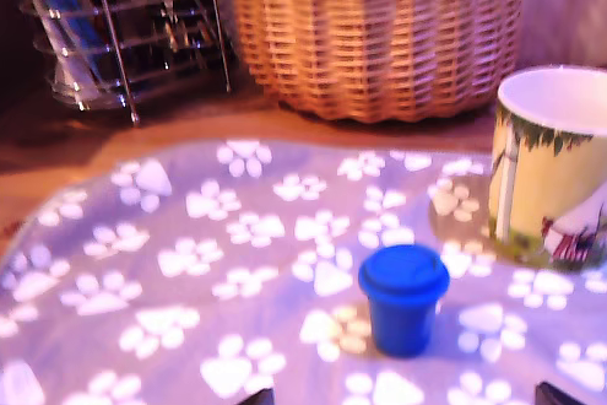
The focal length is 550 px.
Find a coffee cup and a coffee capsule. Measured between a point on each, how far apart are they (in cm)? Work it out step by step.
Coffee cup: at (579, 163), depth ~ 24.1 cm
Coffee capsule: at (405, 297), depth ~ 20.8 cm
Difference in the image plane ~ 9.6 cm
Depth difference = 24.1 - 20.8 = 3.3 cm
Distance = sqrt(difference in the image plane**2 + depth difference**2) = sqrt(9.6**2 + 3.3**2) = 10.2 cm
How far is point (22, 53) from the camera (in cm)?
45.7
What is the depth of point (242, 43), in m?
0.422
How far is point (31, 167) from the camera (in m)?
0.370
